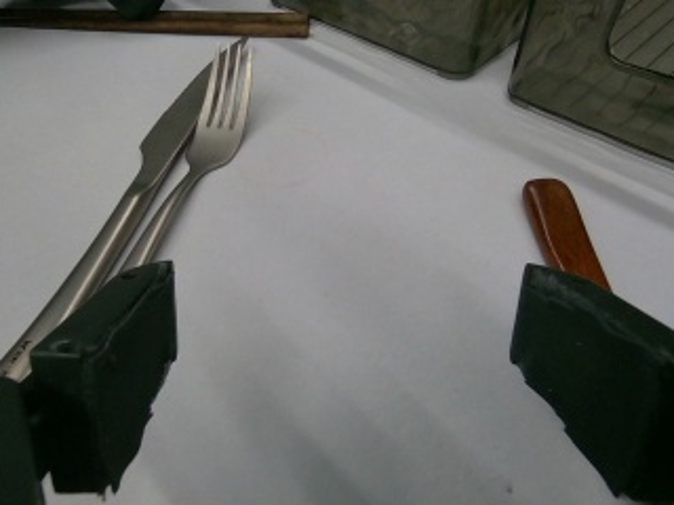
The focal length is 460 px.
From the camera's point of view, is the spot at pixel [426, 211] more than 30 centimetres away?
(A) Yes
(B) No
(B) No
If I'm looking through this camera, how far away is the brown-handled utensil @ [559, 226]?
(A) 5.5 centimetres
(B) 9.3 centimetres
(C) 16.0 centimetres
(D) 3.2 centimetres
(C) 16.0 centimetres
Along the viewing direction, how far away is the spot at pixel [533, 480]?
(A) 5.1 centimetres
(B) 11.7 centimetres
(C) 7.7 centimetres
(B) 11.7 centimetres
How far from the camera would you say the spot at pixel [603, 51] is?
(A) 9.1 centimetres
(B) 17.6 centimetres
(B) 17.6 centimetres
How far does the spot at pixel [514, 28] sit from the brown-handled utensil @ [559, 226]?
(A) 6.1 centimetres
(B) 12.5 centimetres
(B) 12.5 centimetres
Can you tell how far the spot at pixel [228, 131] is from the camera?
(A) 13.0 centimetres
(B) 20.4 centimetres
(B) 20.4 centimetres
